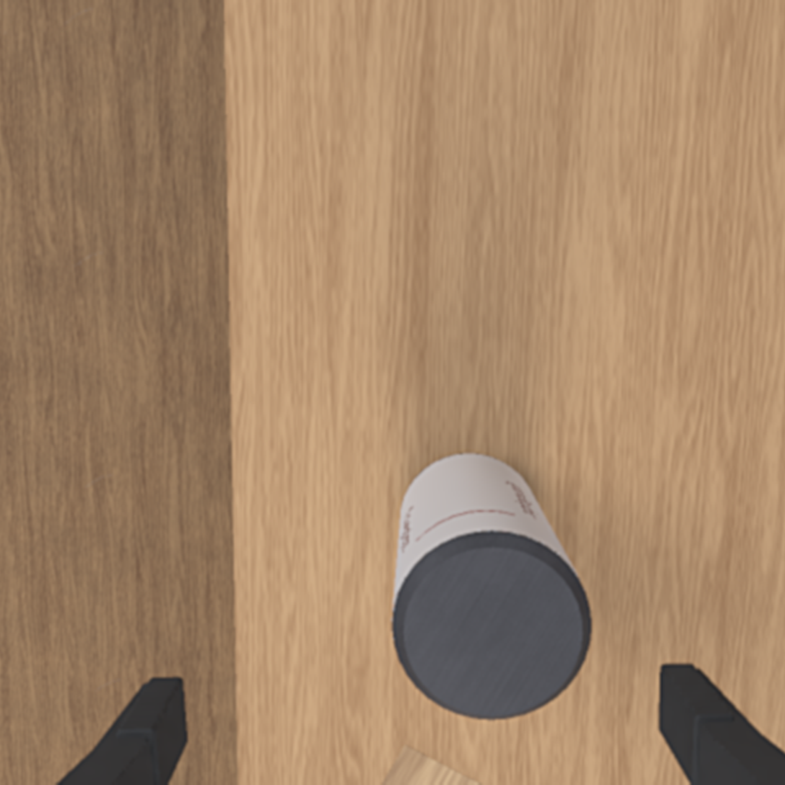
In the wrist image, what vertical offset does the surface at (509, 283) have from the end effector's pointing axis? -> Up by 3.6 inches.
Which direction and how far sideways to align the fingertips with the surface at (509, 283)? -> Right by 1.9 inches.
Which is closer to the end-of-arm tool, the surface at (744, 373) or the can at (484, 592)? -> The can at (484, 592).
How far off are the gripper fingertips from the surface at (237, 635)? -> 9.0 inches.
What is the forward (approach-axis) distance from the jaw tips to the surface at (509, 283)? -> 7.6 inches.
